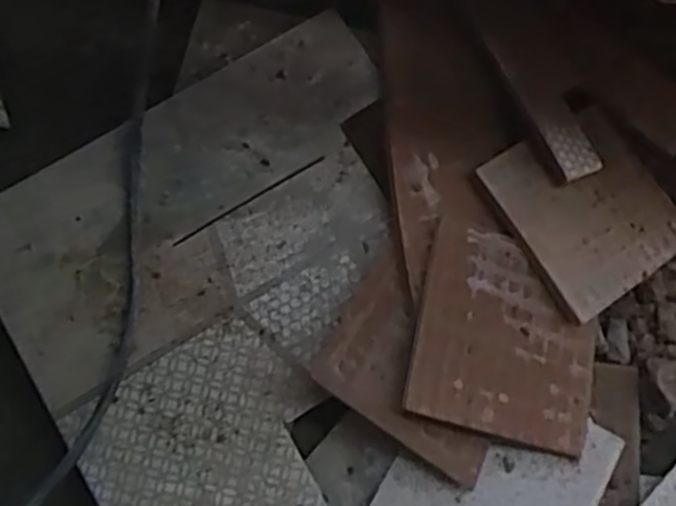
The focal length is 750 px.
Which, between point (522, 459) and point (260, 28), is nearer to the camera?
point (522, 459)

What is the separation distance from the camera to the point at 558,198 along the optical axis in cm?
41.1

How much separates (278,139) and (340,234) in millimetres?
65

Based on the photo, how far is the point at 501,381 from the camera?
1.234 feet

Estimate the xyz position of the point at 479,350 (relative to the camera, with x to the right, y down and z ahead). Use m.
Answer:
(0.071, 0.049, 0.377)

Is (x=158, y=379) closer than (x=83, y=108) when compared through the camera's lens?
Yes

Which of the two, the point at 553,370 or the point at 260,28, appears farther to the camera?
the point at 260,28

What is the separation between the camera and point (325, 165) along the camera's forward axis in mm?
417

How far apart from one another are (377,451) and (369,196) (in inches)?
5.38

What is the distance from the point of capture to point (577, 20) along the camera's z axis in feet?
1.45

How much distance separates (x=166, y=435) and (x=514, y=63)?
27.5 centimetres

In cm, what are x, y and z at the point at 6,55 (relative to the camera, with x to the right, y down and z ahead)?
(-19.9, -11.8, 44.6)

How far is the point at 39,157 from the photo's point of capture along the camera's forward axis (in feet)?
1.41

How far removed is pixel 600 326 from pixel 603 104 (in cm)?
13.1

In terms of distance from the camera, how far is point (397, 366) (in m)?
0.38

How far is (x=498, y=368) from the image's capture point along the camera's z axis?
1.240 ft

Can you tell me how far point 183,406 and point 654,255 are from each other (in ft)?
0.88

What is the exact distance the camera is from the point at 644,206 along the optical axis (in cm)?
43.0

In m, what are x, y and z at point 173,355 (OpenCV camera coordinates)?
(-0.086, 0.054, 0.395)

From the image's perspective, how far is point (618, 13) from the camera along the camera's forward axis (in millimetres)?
444

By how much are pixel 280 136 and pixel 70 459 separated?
7.85 inches
